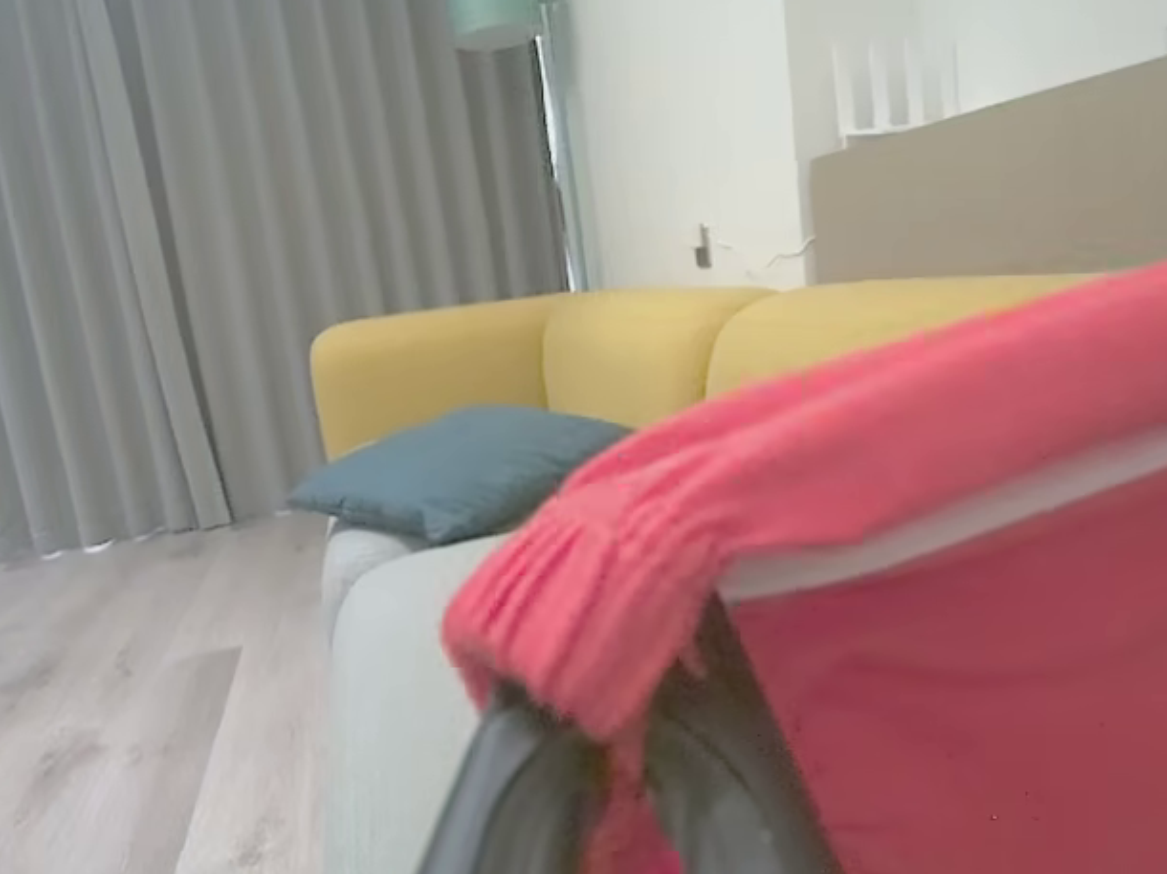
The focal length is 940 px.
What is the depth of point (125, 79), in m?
3.099
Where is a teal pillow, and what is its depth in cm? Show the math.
Location: (452, 479)
Edge pixels: (346, 521), (605, 422)
Span in pixels = √((605 − 346)² + (521 − 422)²) = 277 px
Physical span ≈ 48.5 cm
Distance from the camera = focal length × physical span ÷ span in pixels = 940 × 48.5 ÷ 277 = 164.6 cm
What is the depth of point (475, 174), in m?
3.463
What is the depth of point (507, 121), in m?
3.461
